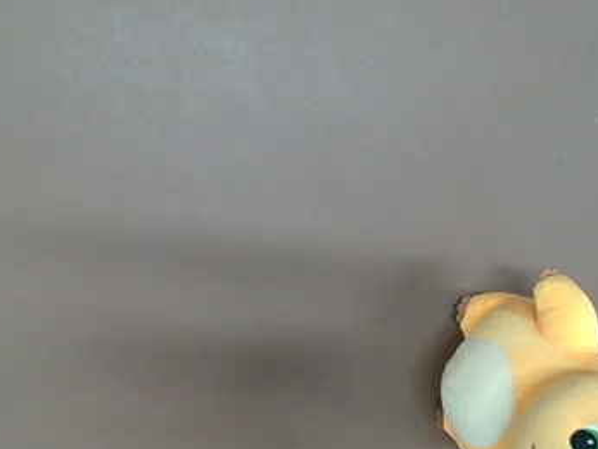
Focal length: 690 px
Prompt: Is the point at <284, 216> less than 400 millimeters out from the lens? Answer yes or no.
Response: No

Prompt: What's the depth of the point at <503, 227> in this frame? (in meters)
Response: 0.591 meters.

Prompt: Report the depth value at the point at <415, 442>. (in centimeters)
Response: The depth is 61.7 centimeters.

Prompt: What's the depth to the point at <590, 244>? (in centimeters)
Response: 60.0 centimeters.

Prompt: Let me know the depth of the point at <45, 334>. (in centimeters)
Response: It's roughly 56.7 centimeters from the lens.

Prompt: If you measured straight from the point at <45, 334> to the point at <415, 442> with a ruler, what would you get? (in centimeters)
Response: Somewhere around 34.0 centimeters.

